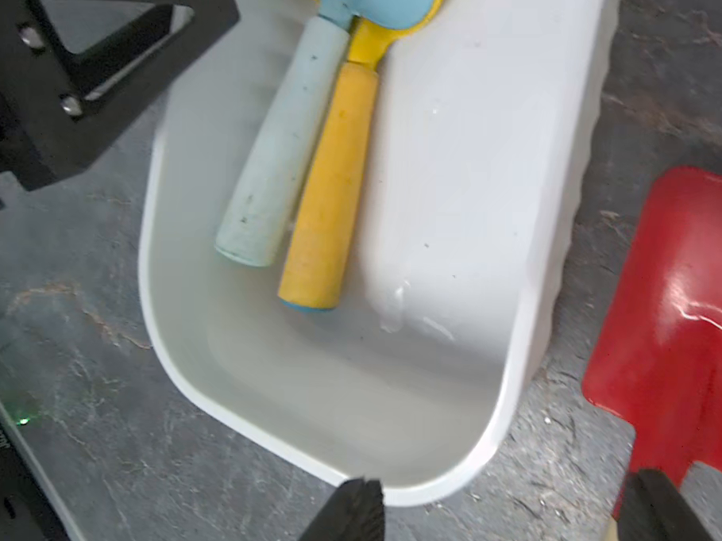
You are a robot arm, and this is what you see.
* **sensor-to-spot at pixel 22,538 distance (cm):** 42.7
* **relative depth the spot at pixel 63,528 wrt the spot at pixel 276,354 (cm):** 16.6
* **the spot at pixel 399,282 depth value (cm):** 24.6
